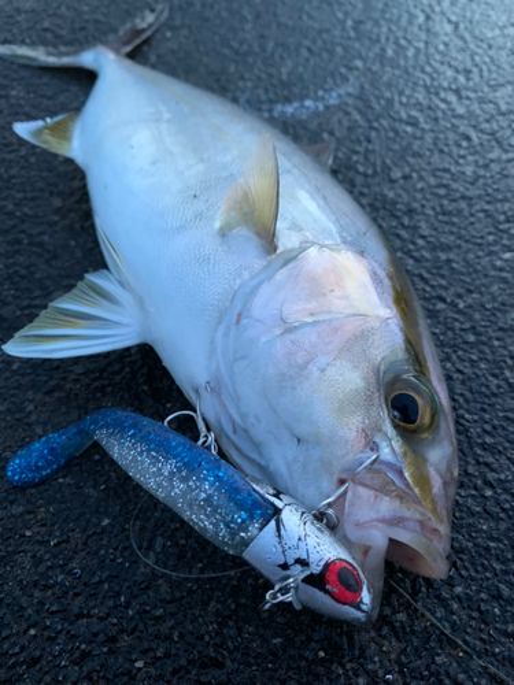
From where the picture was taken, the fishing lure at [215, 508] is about 28.8 cm away.
